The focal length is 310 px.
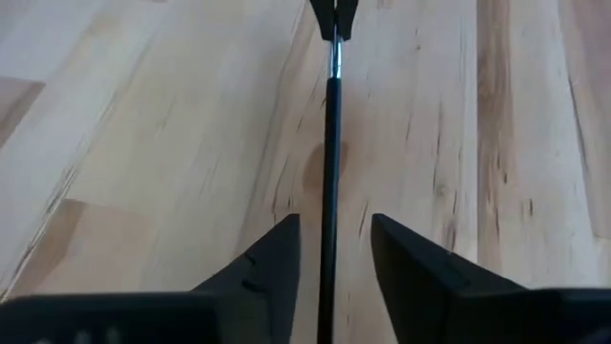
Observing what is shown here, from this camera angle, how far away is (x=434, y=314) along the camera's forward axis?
0.212ft

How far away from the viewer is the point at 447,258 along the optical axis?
73 millimetres

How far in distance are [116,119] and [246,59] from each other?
0.072 meters

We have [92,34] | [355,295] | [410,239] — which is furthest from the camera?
[92,34]

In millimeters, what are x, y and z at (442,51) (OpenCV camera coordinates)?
(70, -66, 166)

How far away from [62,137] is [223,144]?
0.080 metres

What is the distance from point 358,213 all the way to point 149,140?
0.103m

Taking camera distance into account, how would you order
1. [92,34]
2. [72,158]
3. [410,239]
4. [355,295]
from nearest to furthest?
[410,239] < [355,295] < [72,158] < [92,34]

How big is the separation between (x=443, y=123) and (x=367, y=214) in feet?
0.194

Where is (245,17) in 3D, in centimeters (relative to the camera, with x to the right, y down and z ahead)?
(-3.8, -9.1, 18.1)

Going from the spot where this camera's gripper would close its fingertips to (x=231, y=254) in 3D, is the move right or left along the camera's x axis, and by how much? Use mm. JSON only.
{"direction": "left", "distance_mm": 42}

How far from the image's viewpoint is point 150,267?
122mm

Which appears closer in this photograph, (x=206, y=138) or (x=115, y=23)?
(x=206, y=138)

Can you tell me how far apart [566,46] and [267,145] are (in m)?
0.167

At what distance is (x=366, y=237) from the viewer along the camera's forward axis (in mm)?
125

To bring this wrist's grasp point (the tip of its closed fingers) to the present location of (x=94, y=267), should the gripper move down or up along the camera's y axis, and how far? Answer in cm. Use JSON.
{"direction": "down", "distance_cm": 1.9}

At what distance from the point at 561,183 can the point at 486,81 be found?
59 millimetres

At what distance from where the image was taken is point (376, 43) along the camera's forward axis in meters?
0.169

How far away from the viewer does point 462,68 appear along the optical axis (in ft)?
0.525

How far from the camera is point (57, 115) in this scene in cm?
15.5

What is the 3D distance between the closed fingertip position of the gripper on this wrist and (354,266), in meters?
0.021

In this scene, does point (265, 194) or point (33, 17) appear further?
point (33, 17)

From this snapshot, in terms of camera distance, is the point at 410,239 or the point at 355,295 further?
the point at 355,295

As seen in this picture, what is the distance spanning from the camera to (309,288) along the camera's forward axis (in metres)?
0.117

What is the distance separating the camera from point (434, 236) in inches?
4.88

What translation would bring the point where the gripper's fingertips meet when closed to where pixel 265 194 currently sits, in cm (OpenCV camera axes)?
(-3.0, -0.9, 2.5)

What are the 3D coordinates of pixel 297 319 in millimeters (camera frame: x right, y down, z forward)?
(-5, 53, 113)
